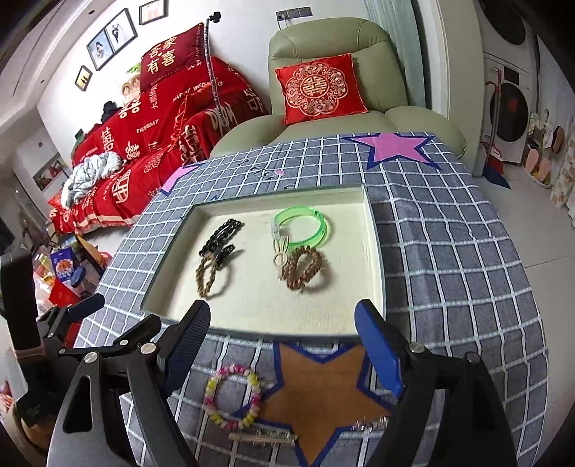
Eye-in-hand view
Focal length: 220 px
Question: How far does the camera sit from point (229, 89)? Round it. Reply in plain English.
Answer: It's 1.24 m away.

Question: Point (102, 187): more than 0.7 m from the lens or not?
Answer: yes

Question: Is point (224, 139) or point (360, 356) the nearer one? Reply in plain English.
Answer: Closer: point (360, 356)

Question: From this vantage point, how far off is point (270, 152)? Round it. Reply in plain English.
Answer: Roughly 0.51 m.

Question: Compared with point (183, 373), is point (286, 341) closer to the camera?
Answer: no

